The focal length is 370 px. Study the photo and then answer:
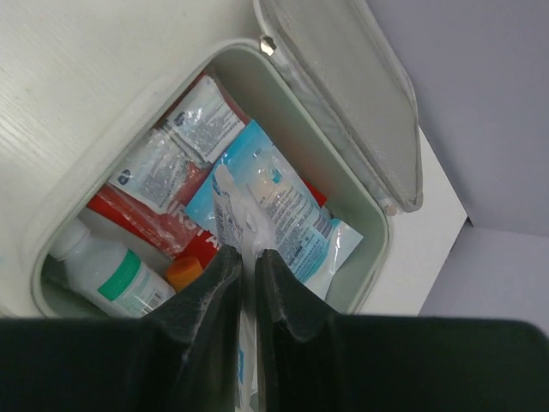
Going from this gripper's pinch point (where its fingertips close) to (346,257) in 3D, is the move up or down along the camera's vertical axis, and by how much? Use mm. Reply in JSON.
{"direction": "down", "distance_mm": 35}

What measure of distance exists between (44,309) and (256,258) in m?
0.136

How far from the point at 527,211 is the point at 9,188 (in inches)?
24.84

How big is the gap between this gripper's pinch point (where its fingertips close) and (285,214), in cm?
18.2

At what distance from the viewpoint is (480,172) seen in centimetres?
54.8

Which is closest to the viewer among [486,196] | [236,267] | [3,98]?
[236,267]

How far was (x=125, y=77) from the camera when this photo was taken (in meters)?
0.281

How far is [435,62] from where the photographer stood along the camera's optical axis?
0.446m

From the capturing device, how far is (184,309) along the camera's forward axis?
0.078 meters

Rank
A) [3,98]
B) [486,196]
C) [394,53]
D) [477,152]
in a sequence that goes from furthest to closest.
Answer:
[486,196] > [477,152] > [394,53] > [3,98]

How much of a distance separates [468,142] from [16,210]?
52.7cm

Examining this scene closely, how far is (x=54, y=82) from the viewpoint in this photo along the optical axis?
0.826ft

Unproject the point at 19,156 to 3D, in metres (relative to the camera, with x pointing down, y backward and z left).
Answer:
(-0.034, -0.243, 0.176)

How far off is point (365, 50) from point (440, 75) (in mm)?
146

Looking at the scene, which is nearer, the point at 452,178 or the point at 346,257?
the point at 346,257

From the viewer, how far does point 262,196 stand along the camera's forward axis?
313mm

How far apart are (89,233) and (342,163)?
8.11 inches

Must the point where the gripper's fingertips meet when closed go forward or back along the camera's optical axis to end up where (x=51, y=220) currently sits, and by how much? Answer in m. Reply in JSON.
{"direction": "forward", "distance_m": 0.046}

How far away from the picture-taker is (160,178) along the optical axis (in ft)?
0.881

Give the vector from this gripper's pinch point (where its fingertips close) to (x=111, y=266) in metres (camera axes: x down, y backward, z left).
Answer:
(0.023, -0.092, 0.098)

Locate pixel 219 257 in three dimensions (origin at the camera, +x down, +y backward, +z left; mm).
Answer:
(17, -121, 18)

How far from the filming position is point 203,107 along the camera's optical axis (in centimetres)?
27.2

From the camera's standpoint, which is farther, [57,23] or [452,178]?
[452,178]

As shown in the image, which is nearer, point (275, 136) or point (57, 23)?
point (57, 23)

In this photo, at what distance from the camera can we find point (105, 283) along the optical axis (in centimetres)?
23.9

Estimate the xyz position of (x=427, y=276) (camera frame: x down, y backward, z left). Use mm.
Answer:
(107, -573, -232)

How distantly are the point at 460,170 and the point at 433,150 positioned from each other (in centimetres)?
5.0
